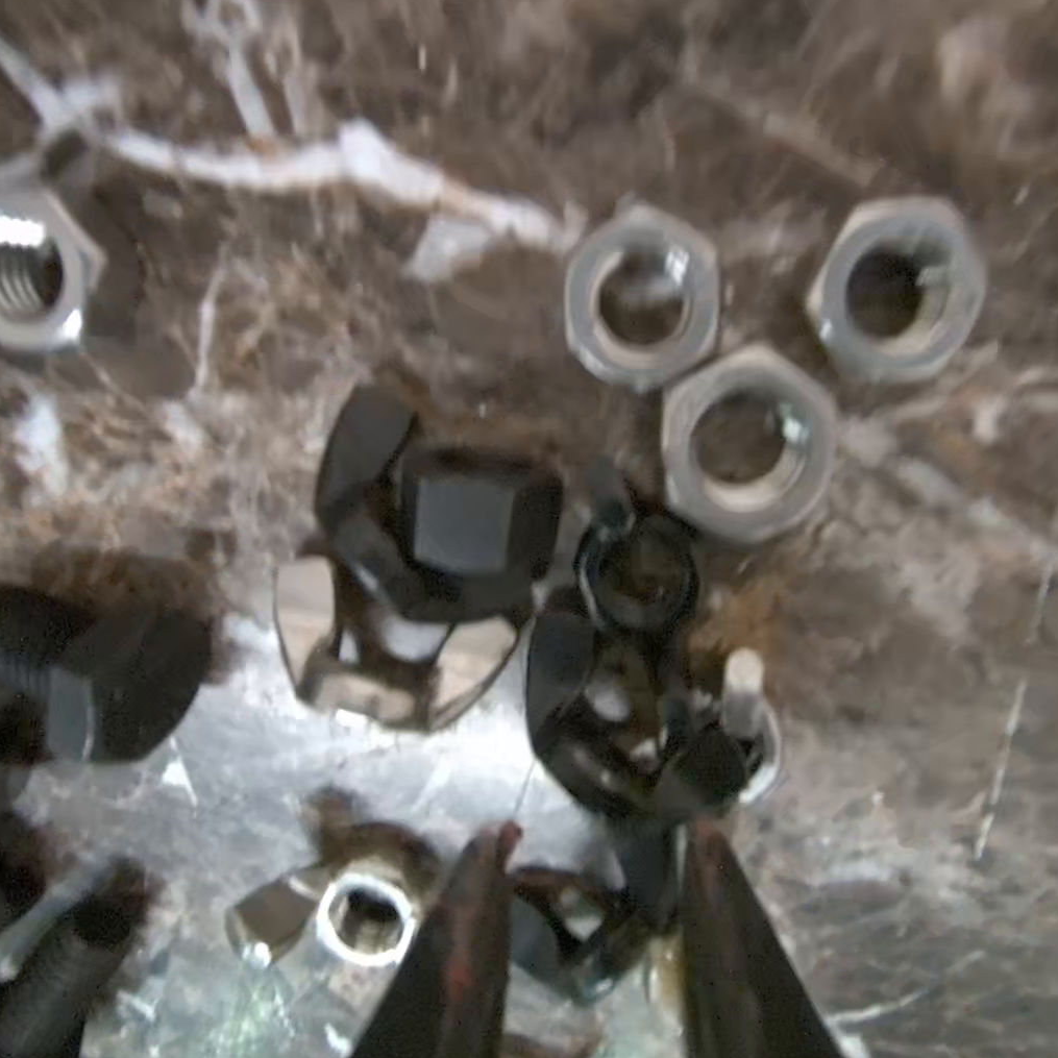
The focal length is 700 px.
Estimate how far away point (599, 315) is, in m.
0.105
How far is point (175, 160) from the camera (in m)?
0.105
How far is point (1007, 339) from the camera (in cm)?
10.1
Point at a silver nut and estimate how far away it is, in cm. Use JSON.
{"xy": [905, 240], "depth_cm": 9.2}
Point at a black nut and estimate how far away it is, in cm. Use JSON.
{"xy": [482, 506], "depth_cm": 9.2}
